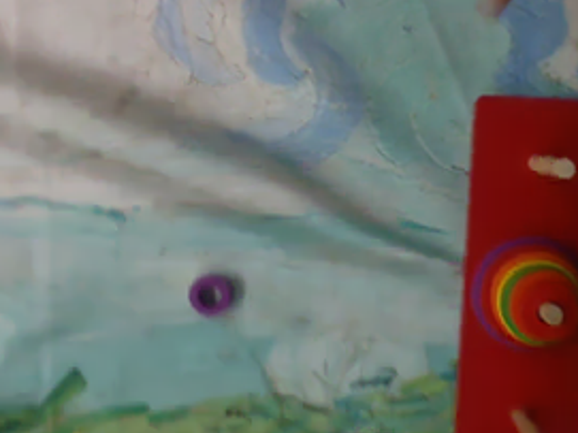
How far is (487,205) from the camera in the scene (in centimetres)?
43.9

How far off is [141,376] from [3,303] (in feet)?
0.236

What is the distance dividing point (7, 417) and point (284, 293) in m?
0.142

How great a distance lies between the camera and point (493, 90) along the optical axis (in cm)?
44.1

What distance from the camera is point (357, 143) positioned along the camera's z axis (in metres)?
0.448

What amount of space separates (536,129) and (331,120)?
0.311 ft

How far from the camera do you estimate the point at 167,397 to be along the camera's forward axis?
1.531ft

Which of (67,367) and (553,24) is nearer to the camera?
(553,24)

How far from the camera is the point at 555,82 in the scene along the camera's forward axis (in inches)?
17.27

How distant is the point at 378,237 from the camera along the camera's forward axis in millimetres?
451

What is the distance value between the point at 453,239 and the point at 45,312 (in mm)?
193

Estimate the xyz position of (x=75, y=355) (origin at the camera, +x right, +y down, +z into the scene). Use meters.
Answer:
(-0.099, 0.065, 0.466)

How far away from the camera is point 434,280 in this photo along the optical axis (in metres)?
0.452

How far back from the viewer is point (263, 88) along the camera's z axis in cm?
44.8

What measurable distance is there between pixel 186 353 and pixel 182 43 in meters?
0.145

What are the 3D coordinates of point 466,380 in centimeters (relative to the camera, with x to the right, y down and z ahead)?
(8.4, 7.8, 45.2)

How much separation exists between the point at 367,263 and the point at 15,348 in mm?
168

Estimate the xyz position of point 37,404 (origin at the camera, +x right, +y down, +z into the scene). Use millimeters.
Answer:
(-117, 88, 470)

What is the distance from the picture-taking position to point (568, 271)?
1.353ft
